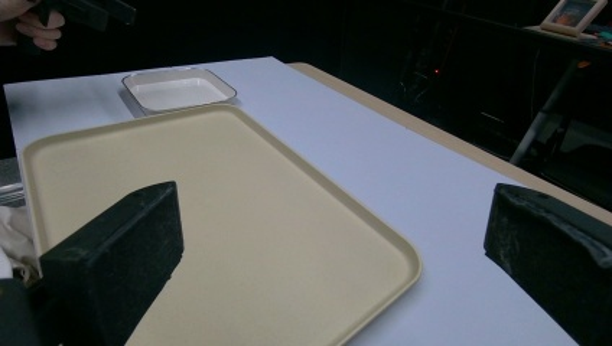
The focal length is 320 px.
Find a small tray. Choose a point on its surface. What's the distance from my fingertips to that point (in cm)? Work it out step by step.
Where the fingertips would meet: pixel (330, 190), depth: about 11.2 cm
Small tray: pixel (166, 90), depth: about 53.6 cm
Ahead = object depth - fingertip depth = 53.6 - 11.2 = 42.4 cm
Right of the fingertips: about -24.7 cm
Down from the fingertips: about -14.8 cm
Straight-line distance = sqrt(ahead^2 + right^2 + down^2) = sqrt(42.4^2 + (-24.7)^2 + (-14.8)^2) = 51.3 cm
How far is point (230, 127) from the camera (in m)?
0.45
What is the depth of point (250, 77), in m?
0.63
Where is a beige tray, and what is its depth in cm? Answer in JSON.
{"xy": [296, 265], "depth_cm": 27.2}
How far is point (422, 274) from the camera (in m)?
0.28
